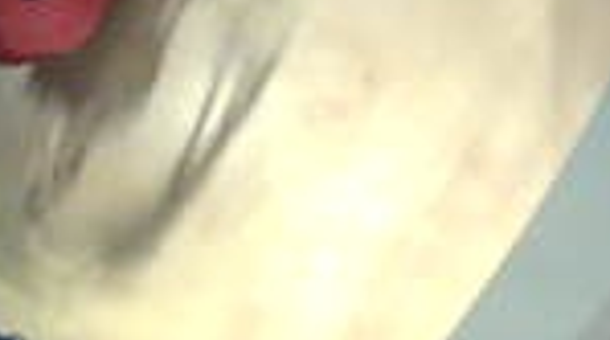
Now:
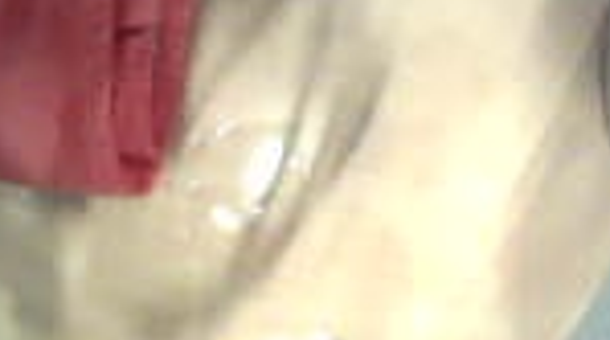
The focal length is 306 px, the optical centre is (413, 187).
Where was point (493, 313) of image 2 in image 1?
[541, 24]
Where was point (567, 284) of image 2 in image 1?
[584, 53]
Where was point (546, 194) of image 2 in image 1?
out of view
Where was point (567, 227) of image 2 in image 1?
out of view
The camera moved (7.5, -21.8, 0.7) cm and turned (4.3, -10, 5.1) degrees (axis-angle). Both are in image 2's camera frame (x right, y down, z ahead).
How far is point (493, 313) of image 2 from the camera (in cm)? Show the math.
Same point in image 1: (541, 24)
Lens distortion: too large to triangulate
Depth by eye ≈ 20.5 cm
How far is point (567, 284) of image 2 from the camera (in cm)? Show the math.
Same point in image 1: (584, 53)
Lens distortion: too large to triangulate
Depth by eye ≈ 24.2 cm
